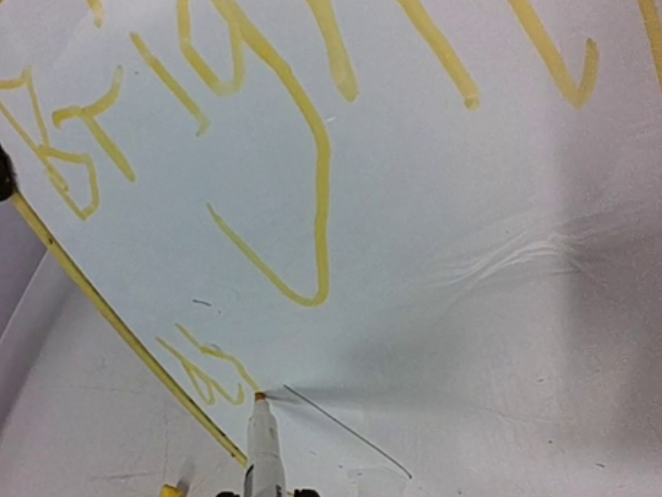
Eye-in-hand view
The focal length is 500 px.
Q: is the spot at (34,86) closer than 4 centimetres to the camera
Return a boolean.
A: false
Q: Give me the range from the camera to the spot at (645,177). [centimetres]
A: 7.0
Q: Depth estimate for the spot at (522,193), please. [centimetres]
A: 7.9
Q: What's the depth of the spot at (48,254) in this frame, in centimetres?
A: 54.6
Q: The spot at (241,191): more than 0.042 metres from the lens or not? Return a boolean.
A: true
